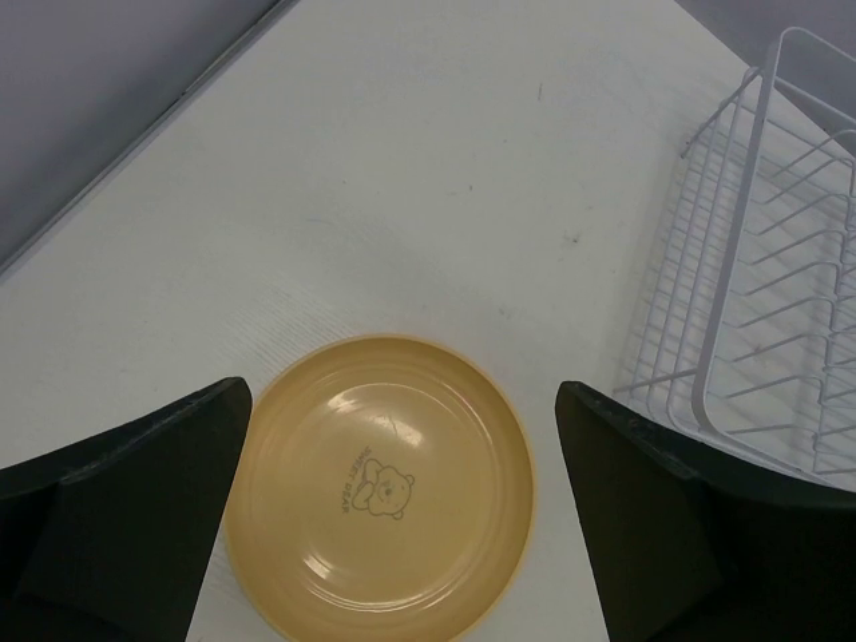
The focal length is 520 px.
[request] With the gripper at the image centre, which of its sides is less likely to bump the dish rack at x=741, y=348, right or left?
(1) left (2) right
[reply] (1) left
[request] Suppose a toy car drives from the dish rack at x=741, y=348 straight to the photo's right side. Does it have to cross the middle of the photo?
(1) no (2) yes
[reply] (1) no
